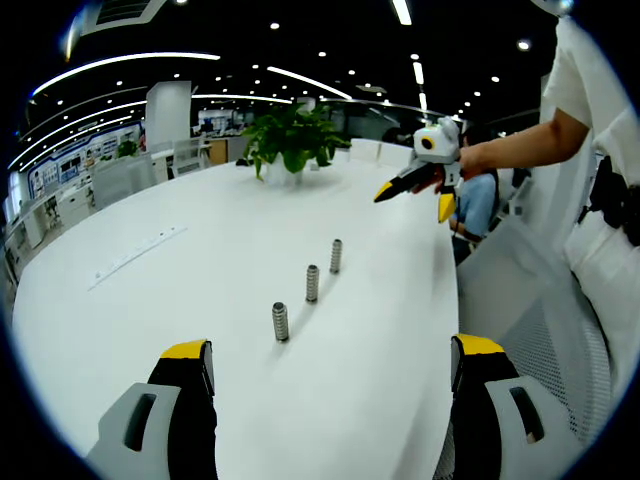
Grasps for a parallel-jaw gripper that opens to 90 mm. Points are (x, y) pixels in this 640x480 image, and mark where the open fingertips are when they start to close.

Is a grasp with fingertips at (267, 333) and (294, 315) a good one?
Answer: Yes

